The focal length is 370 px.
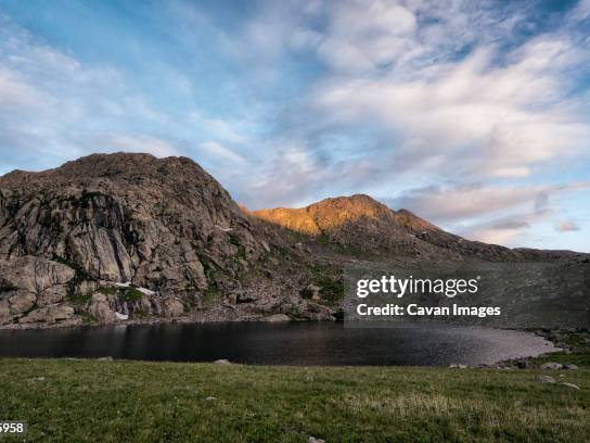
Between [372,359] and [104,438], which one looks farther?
[372,359]

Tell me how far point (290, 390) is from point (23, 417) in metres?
14.4

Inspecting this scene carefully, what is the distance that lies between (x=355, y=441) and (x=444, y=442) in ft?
11.4

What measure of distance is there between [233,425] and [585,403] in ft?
65.9

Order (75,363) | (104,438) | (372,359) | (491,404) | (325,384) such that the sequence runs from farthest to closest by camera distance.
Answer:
(372,359) > (75,363) > (325,384) > (491,404) > (104,438)

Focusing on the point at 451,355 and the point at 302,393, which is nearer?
the point at 302,393

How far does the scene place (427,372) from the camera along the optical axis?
3548 cm

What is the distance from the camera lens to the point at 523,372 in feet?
125

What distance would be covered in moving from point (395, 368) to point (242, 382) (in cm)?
2240

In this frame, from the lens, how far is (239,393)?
2235 centimetres

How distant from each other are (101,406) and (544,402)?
81.3 ft

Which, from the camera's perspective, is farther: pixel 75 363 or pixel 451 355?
pixel 451 355

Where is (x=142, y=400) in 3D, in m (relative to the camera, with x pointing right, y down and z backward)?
(-8.55, 10.05, -20.17)

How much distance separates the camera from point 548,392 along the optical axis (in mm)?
24277

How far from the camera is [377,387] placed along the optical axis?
2502cm

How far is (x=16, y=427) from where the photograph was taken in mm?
15953

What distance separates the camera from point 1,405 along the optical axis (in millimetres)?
18949

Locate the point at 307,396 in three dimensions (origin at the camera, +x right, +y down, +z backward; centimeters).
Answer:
(72, 1053, -2183)

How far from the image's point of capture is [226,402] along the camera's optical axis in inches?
797

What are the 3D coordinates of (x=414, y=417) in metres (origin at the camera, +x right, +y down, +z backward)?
(5.67, 9.35, -17.50)

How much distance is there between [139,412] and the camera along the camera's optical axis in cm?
1813

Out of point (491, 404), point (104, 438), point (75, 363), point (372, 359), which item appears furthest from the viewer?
point (372, 359)

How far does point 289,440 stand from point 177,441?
455 centimetres
